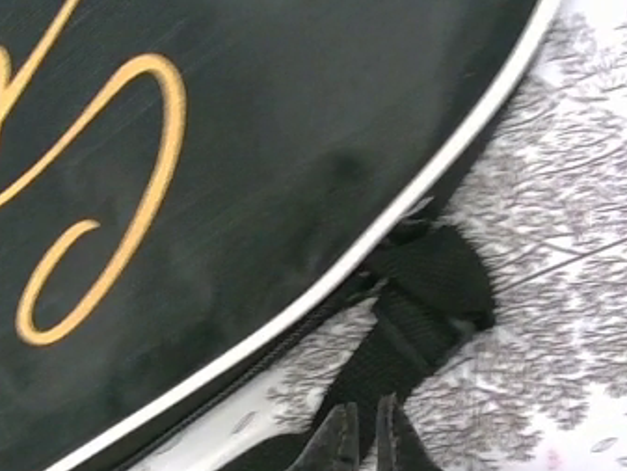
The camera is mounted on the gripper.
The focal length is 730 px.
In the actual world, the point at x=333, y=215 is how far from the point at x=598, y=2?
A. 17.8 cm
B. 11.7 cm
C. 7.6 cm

C.

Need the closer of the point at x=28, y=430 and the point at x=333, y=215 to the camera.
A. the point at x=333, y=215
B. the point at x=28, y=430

A.

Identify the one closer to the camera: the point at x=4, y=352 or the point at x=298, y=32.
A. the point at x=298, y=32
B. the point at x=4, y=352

A.

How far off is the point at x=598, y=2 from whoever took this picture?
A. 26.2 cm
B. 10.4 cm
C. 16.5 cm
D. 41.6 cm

C.

